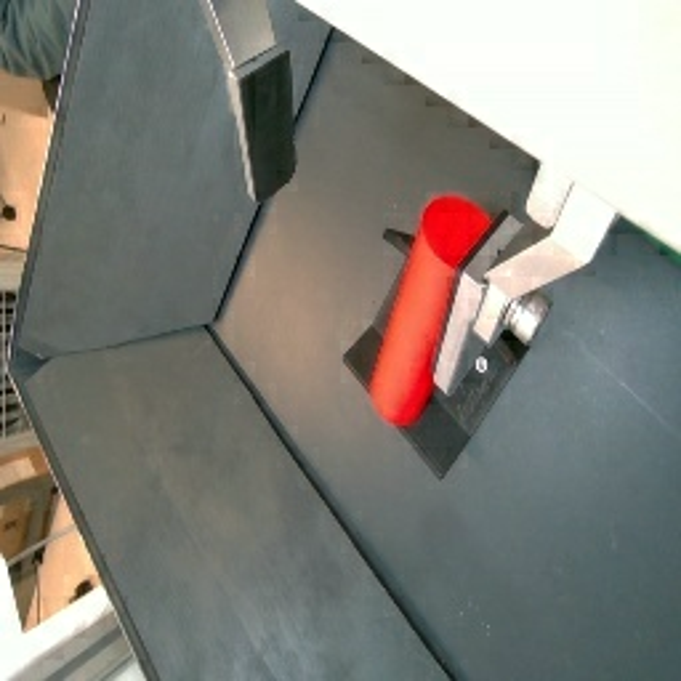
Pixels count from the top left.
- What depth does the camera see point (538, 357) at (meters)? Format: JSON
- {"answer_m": 0.335}
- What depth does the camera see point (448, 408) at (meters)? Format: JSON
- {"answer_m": 0.369}
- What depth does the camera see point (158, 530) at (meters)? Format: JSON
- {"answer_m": 0.435}
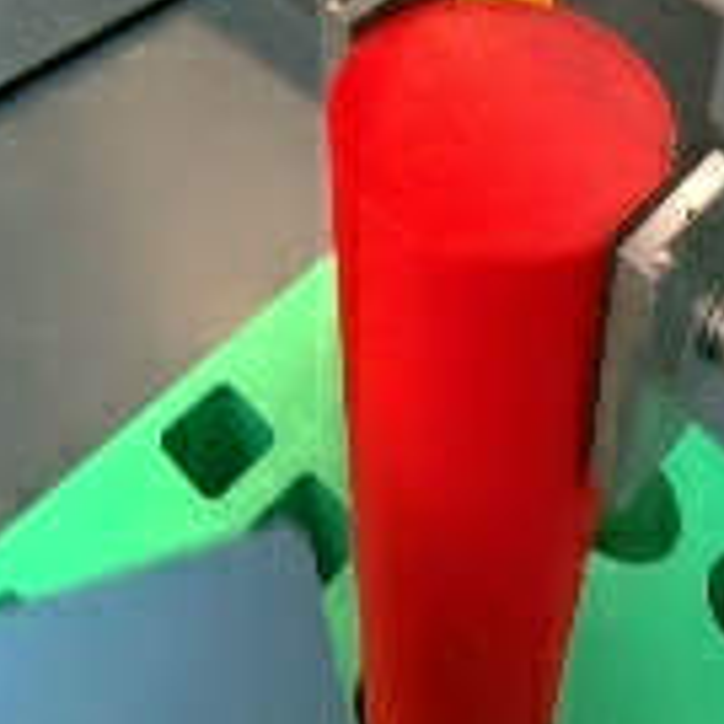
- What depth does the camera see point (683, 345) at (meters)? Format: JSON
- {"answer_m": 0.108}
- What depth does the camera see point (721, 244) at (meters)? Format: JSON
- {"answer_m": 0.104}
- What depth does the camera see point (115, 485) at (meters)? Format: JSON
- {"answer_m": 0.252}
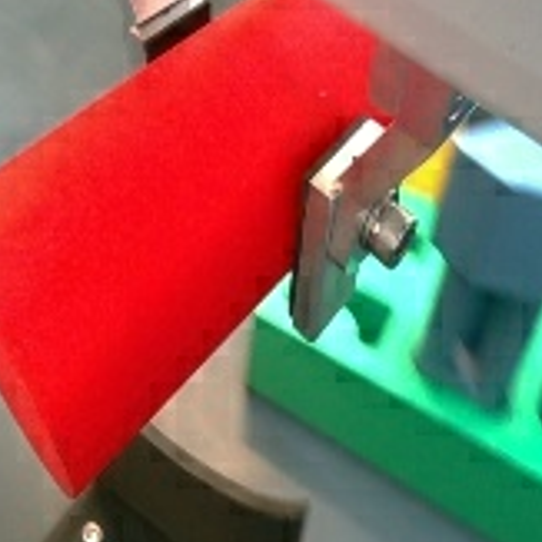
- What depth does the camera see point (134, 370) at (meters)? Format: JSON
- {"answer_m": 0.105}
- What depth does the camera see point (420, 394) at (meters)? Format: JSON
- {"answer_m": 0.289}
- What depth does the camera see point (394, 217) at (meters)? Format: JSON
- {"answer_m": 0.124}
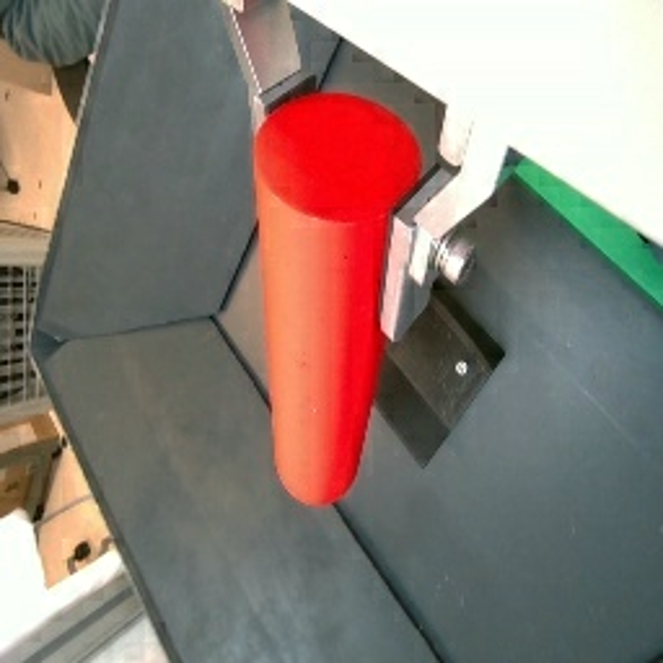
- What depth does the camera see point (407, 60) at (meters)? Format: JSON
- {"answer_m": 0.073}
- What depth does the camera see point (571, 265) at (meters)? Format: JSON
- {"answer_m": 0.339}
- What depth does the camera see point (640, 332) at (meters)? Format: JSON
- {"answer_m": 0.318}
